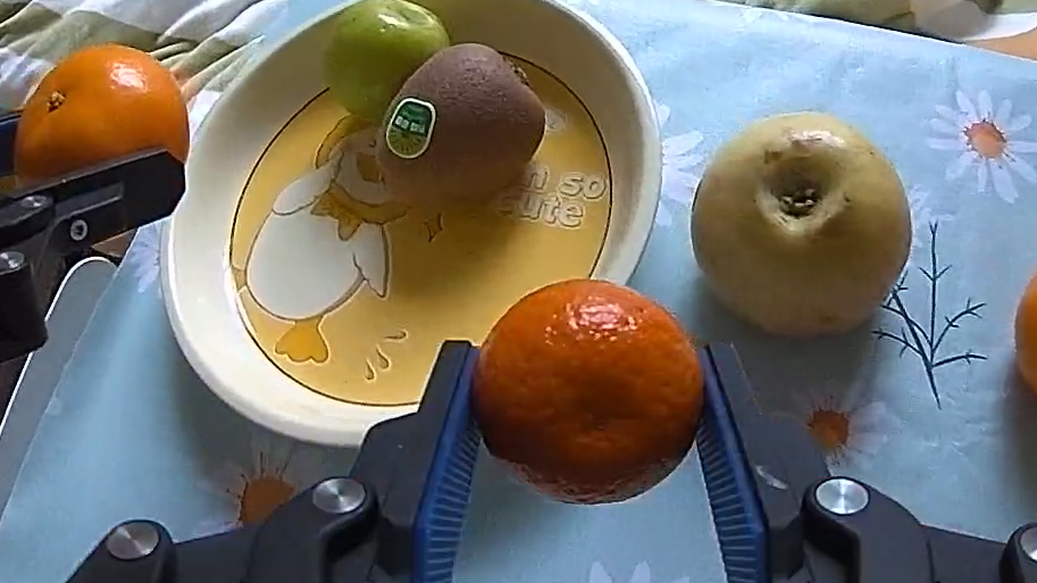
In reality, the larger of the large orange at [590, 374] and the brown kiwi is the brown kiwi.
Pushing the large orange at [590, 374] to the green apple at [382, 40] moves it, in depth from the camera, farther
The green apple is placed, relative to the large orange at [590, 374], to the left in this shot.
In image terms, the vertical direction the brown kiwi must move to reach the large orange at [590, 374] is down.
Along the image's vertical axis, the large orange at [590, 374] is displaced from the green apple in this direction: down.
